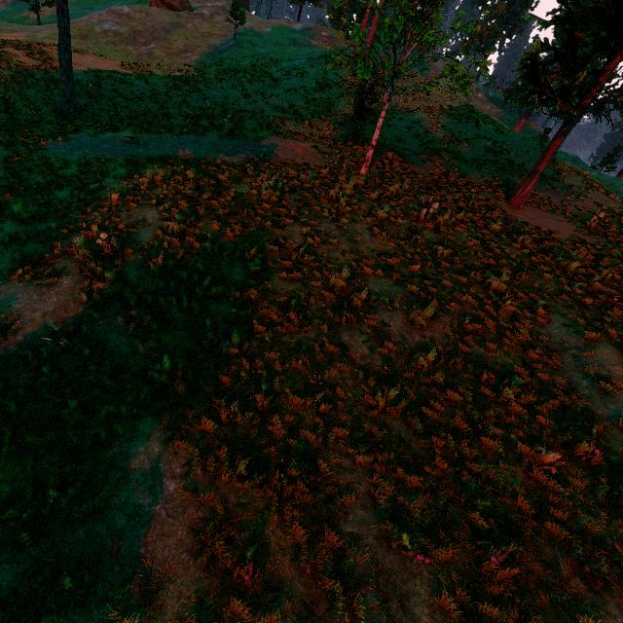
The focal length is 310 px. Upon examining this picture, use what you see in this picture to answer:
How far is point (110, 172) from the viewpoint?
13.6 meters

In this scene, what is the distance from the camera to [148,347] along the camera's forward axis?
22.4ft

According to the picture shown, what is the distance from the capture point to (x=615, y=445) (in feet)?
19.1

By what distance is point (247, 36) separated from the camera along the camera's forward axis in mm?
35625

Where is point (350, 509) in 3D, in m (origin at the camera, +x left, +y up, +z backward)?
(-0.61, -3.07, -4.82)

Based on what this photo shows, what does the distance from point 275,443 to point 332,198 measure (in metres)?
8.66

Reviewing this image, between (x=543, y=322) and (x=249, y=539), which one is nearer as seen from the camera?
(x=249, y=539)

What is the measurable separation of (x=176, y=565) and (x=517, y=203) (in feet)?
57.2

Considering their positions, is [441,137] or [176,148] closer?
[176,148]

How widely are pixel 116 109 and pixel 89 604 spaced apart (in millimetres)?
25381

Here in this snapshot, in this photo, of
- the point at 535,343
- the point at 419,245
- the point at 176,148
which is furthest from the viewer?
the point at 176,148

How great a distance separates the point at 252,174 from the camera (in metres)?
13.1

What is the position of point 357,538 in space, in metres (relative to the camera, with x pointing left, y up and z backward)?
(-0.68, -3.33, -4.56)

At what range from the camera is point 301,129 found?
1948cm

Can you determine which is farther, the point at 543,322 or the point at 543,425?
the point at 543,322

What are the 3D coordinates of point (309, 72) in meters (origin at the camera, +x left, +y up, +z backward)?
(0.21, 20.59, -26.84)

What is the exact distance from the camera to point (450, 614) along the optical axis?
3.91 metres

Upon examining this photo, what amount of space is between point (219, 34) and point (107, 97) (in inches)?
917

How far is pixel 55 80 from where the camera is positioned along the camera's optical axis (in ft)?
66.6

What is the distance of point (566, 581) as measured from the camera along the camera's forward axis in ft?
14.2

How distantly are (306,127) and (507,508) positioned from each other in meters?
21.4

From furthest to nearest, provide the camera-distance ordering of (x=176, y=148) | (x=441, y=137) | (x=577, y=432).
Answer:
1. (x=441, y=137)
2. (x=176, y=148)
3. (x=577, y=432)

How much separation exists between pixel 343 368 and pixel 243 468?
267 centimetres
